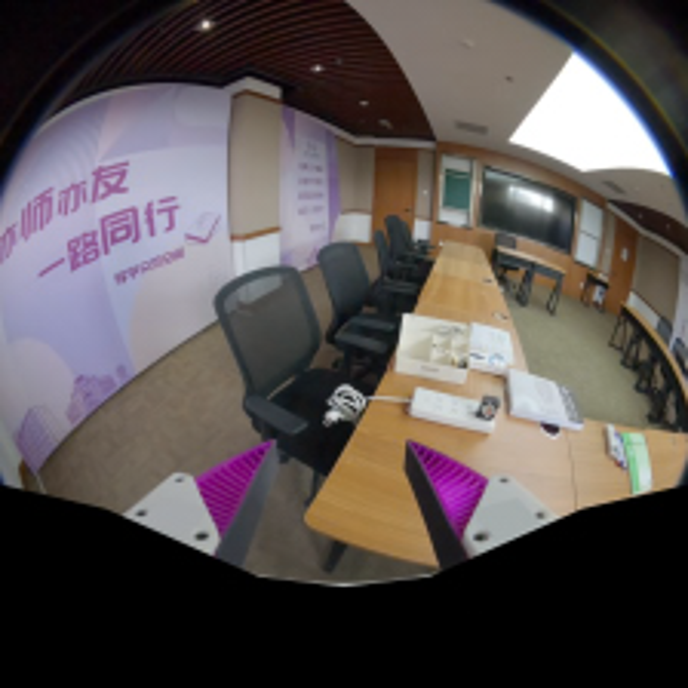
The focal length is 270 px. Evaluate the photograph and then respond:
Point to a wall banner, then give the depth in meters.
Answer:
(139,231), 1.404 meters

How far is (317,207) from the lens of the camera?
3785 millimetres

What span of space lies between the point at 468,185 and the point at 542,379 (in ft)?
17.15

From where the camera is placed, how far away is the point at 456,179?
4351 millimetres

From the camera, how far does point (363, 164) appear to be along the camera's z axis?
15.790 ft

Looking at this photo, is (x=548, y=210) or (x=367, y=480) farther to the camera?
(x=548, y=210)

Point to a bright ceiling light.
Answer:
(591, 118)

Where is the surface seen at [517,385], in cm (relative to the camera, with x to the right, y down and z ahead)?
(52.4, 12.9, 68.4)

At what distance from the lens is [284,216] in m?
3.06

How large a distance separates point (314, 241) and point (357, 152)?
2664 mm

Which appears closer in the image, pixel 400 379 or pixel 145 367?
pixel 400 379

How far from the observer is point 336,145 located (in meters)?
3.73

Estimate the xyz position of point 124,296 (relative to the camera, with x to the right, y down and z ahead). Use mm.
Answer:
(-1621, -343, 1445)

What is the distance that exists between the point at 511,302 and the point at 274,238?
11.227 ft

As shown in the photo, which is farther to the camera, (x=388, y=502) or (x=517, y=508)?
(x=388, y=502)

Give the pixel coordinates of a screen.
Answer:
(520, 210)

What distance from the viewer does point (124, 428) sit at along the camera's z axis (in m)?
1.25

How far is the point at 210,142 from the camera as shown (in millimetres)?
1617

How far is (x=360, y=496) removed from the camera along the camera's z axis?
0.44 metres

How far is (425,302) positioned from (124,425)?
6.623 ft
